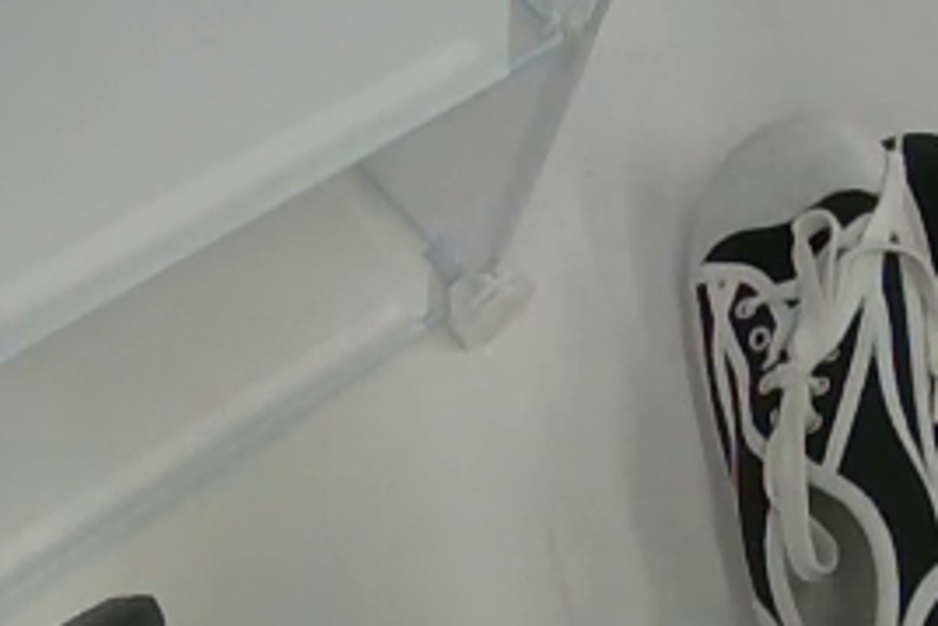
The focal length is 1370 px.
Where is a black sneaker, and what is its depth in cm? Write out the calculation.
Pixel: (817, 316)
Edge pixels: (716, 461), (933, 427)
Size in pixels = sqrt((933 - 716)**2 + (461 - 427)**2) = 220 px
Physical size ~ 7.9 cm
Distance from the camera = focal length * physical size / size in pixels = 1370 * 7.9 / 220 = 49.2 cm
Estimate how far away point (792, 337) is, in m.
0.482
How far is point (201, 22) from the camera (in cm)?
36.7
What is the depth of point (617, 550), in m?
0.510
